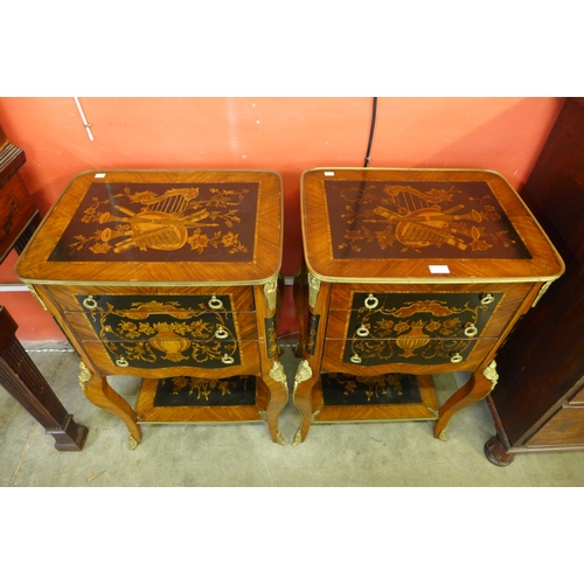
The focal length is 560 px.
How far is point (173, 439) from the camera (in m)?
1.528
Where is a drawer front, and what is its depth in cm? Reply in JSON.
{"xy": [148, 296], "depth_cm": 106.3}
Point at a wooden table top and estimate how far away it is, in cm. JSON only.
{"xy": [160, 229], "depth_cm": 112.6}
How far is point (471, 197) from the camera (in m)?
1.212
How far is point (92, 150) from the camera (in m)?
1.291
